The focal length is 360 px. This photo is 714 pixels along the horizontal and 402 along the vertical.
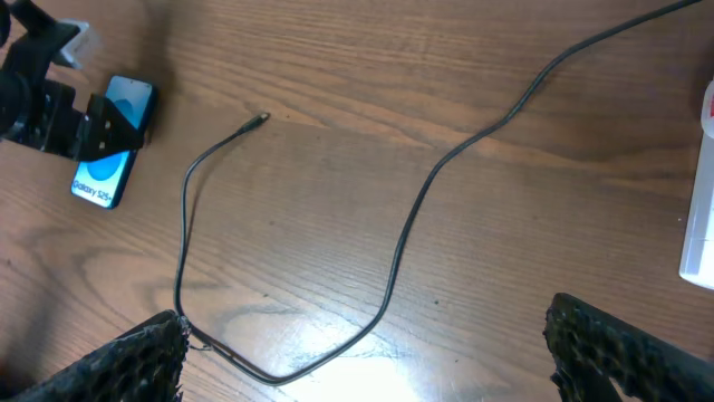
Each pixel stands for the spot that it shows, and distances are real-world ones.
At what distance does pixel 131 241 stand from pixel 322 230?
0.769 ft

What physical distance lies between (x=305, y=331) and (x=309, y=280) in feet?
0.15

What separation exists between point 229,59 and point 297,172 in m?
0.16

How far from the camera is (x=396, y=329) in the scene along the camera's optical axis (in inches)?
12.51

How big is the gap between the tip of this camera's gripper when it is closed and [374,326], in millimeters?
242

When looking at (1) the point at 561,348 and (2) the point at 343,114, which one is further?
(2) the point at 343,114

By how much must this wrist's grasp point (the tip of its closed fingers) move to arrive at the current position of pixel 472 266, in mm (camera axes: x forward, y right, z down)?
(213, 101, 22)

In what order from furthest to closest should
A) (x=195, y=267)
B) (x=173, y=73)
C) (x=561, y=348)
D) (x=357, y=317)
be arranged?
(x=173, y=73)
(x=195, y=267)
(x=357, y=317)
(x=561, y=348)

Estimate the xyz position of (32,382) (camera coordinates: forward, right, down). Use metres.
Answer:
(0.425, -0.378, 0.216)

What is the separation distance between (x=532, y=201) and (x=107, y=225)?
0.46 metres

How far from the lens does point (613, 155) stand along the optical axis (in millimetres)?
290

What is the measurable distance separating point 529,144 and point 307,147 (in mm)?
205

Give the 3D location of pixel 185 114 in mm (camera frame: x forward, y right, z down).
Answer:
(415, -193, -97)

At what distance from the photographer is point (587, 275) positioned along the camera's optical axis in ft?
0.93

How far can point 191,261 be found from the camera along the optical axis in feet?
1.26

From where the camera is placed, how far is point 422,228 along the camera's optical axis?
12.76 inches

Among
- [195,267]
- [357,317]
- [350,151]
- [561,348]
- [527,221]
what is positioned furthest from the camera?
[195,267]

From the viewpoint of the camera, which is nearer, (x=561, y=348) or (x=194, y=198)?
(x=561, y=348)

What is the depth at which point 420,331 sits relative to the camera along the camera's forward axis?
0.31 m

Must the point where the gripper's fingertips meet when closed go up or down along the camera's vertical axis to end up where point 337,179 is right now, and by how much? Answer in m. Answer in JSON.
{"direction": "up", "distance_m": 0.054}

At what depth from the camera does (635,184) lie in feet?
0.93

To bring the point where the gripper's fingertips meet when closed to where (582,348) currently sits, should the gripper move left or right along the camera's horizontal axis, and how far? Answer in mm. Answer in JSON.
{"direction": "right", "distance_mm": 52}

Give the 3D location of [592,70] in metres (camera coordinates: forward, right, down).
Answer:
(0.303, 0.202, -0.108)

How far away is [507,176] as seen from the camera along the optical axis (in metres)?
0.31

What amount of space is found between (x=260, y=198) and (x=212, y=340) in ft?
0.50

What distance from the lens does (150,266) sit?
400 mm

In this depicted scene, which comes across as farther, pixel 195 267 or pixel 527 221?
pixel 195 267
